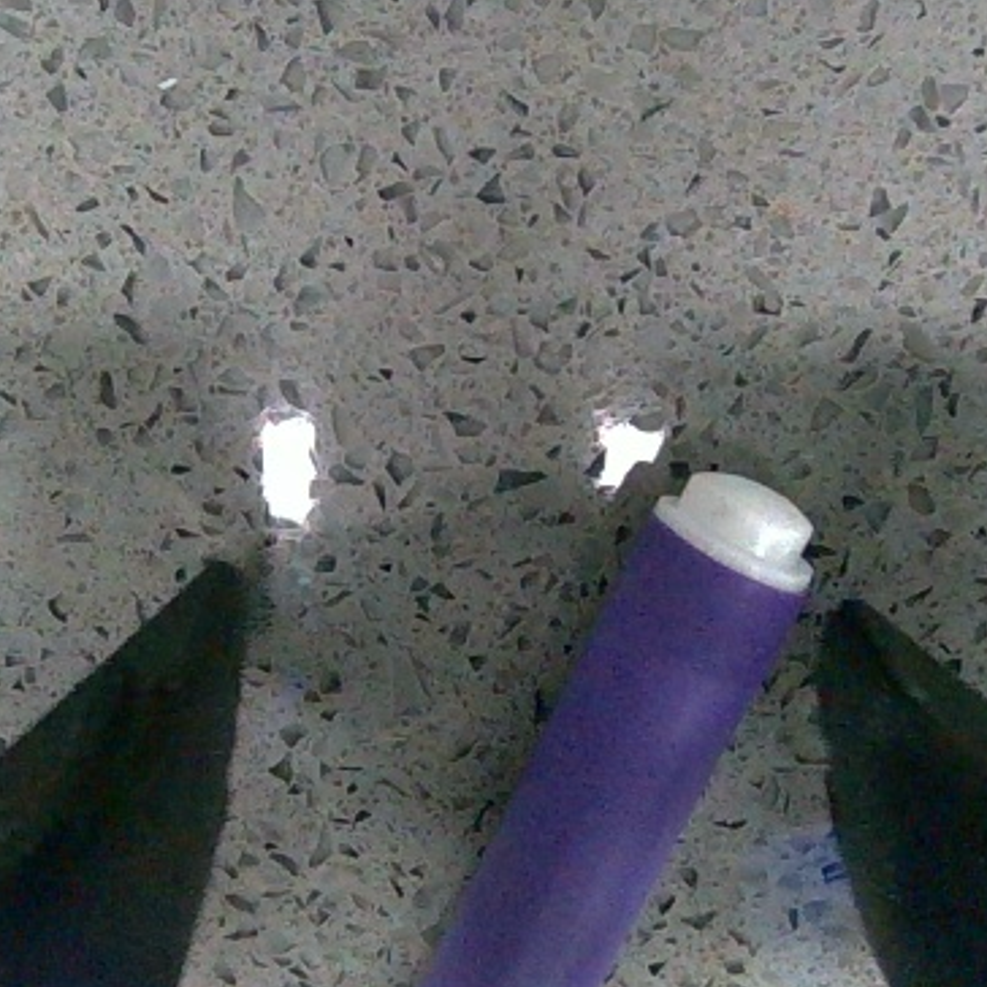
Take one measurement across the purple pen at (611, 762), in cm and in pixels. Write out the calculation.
True size ≈ 1.4 cm
Edge pixels: (546, 730), (694, 803)
Size in the image = √((694 − 546)² + (803 − 730)²) = 165 px
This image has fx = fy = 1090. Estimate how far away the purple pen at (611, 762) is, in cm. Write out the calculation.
Distance = focal length × true size / size in the image = 1090 × 1.4 / 165 = 9.2 cm
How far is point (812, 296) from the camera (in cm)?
10.0
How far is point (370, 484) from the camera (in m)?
0.102
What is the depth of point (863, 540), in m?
0.104
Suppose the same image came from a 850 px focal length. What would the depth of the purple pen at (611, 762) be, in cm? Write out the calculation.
Distance = focal length × true size / size in the image = 850 × 1.4 / 165 = 7.2 cm
